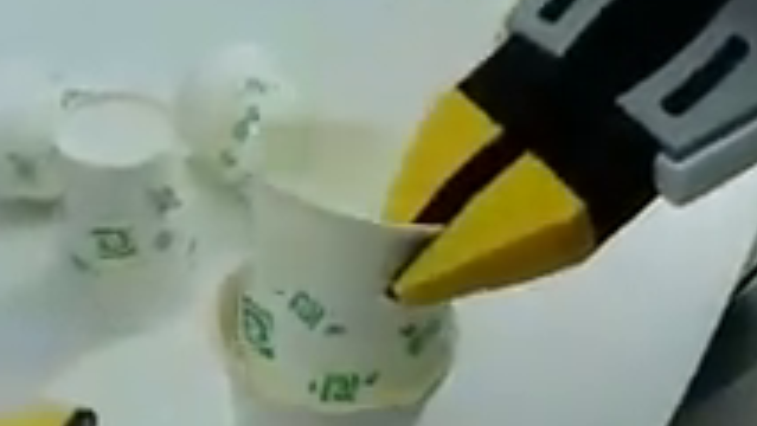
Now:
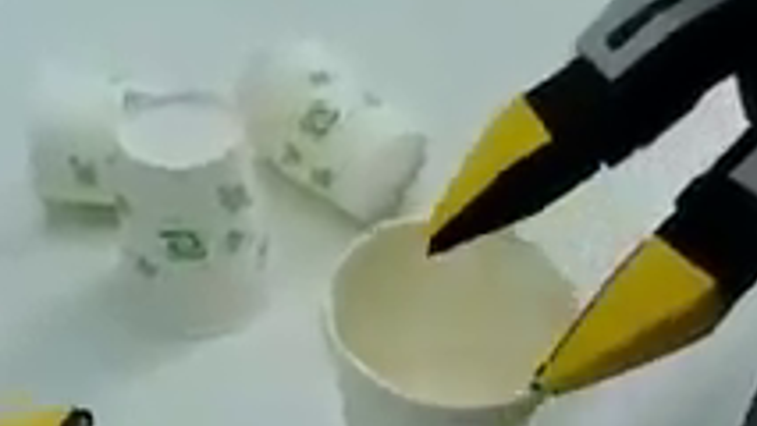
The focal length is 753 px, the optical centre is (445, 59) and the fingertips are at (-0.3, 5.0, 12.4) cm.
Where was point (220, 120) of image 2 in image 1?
[154, 122]
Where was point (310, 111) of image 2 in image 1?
[245, 118]
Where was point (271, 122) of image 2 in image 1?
[208, 127]
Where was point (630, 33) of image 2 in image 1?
[565, 5]
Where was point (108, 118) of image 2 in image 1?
[47, 117]
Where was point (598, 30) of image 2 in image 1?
[531, 0]
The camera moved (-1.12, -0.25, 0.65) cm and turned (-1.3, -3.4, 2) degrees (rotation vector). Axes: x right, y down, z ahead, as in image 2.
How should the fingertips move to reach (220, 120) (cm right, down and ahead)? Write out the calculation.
Same point in image 1: (154, 122)
Lens distortion: too large to triangulate
Depth by eye: about 29.0 cm
Right of the camera: about -9.0 cm
Down from the camera: about 2.4 cm
From the fingertips = (right, down, depth) - fingertips = (-9.0, 2.4, 29.0) - (-0.3, 5.0, 12.4) = (-8.7, -2.6, 16.6) cm
Would the fingertips close on that exact spot? no
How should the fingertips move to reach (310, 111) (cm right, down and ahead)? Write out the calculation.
Same point in image 1: (245, 118)
Lens distortion: too large to triangulate
Depth by eye: about 35.3 cm
Right of the camera = (x - centre x) * depth / focal length = (310 - 445) * 35.3 / 753 = -6.3 cm
Down from the camera = (y - centre y) * depth / focal length = (111 - 59) * 35.3 / 753 = 2.4 cm
From the fingertips = (right, down, depth) - fingertips = (-6.3, 2.4, 35.3) - (-0.3, 5.0, 12.4) = (-6.0, -2.6, 22.9) cm
Would the fingertips close on that exact spot? no
